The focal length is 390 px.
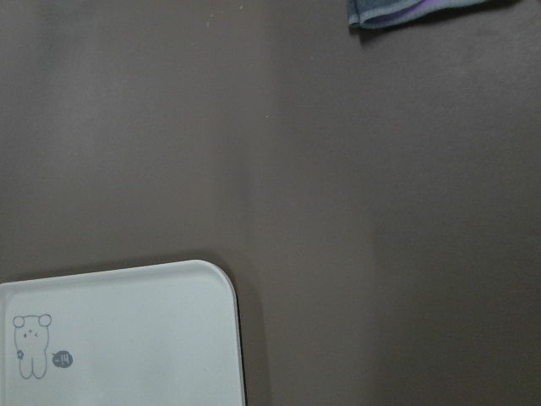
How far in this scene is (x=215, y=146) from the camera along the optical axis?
13.36 inches

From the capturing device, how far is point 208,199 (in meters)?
0.336

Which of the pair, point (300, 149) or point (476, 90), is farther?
point (300, 149)

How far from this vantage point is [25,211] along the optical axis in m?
0.436

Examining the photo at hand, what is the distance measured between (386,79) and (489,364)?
0.199 metres

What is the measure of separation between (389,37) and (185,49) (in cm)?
18.6

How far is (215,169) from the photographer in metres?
0.337

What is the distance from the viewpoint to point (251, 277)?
31.1cm

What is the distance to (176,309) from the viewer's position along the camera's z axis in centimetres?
33.6

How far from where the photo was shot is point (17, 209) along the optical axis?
44.3cm

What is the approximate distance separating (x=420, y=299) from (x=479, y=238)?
0.054 meters

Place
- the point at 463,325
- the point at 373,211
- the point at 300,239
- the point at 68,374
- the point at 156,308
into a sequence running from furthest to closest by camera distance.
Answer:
the point at 68,374 > the point at 156,308 > the point at 300,239 > the point at 373,211 > the point at 463,325

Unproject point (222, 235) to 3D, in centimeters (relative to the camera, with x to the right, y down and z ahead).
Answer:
(-4.1, 2.8, 32.6)

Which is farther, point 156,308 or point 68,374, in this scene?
point 68,374

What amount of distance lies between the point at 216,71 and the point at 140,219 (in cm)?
15.2

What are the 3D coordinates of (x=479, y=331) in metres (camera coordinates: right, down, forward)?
(0.129, 0.081, 0.241)

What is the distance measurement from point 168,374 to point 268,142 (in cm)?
21.3

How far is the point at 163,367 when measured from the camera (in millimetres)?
335

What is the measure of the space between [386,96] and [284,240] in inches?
5.14

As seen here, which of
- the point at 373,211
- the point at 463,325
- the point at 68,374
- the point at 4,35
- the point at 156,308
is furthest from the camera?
the point at 4,35

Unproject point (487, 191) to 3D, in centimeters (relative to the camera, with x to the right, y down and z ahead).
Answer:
(13.7, -0.6, 24.8)

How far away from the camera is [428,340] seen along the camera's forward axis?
253 millimetres

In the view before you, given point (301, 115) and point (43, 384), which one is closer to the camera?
point (301, 115)
